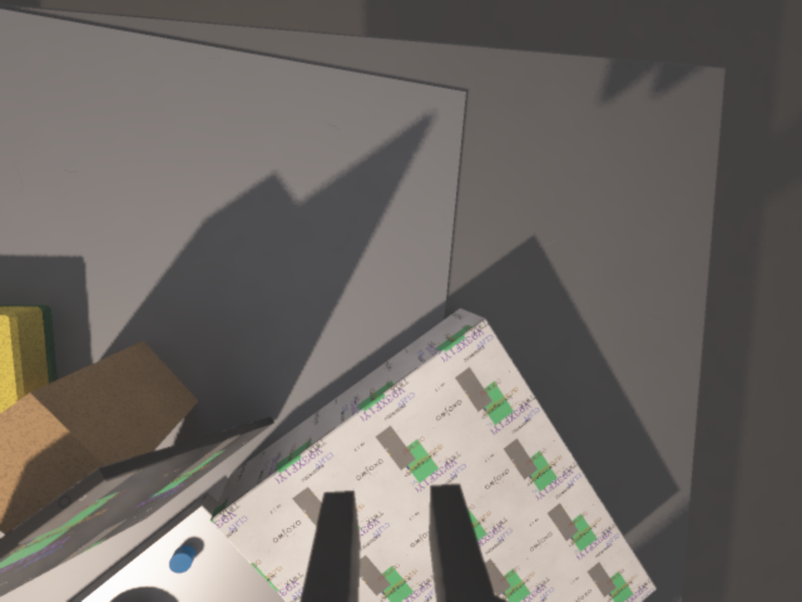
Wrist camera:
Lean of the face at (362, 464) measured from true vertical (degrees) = 90
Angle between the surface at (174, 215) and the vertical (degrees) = 90
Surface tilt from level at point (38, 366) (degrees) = 90
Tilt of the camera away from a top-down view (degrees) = 13
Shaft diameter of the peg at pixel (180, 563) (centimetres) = 1.3
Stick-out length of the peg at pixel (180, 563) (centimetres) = 0.7
